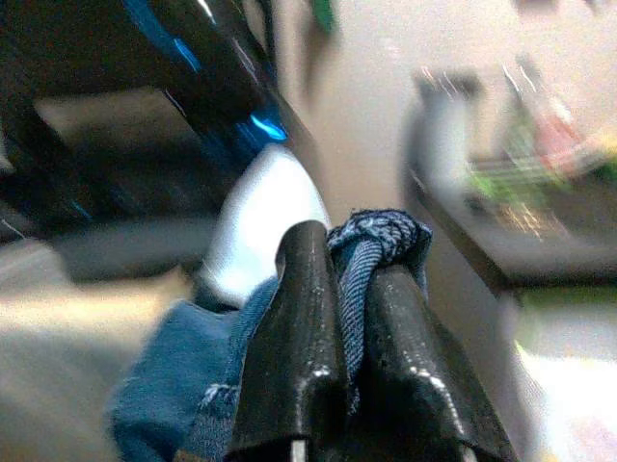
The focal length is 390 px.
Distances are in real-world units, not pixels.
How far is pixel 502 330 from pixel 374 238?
0.464 metres

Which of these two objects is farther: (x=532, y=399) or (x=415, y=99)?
(x=415, y=99)

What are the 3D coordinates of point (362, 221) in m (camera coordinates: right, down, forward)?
(0.011, -0.001, 0.083)

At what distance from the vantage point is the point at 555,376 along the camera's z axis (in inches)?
18.10

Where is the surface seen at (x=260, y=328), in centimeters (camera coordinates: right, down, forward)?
(-0.8, 1.6, 6.3)

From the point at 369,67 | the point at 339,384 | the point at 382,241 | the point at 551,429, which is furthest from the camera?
the point at 369,67

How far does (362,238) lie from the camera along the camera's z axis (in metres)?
0.079

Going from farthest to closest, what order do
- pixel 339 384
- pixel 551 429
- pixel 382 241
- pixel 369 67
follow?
pixel 369 67 → pixel 551 429 → pixel 382 241 → pixel 339 384

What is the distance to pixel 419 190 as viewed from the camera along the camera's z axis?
84.5 centimetres

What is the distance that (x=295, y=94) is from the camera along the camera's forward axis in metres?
0.874

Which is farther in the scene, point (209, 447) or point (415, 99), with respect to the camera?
point (415, 99)

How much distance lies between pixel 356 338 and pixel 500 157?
907 mm

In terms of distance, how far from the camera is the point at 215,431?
0.275 ft

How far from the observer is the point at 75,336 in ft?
0.927

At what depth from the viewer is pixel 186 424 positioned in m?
0.096

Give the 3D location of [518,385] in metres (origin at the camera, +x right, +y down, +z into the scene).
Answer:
(0.243, 0.185, 0.454)

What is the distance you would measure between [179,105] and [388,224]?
1.897ft

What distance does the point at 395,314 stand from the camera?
0.064m

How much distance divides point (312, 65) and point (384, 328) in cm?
87.0

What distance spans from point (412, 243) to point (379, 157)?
2.739 feet

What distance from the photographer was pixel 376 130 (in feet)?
2.866

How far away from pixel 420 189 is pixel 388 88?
0.753ft

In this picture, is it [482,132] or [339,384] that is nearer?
[339,384]
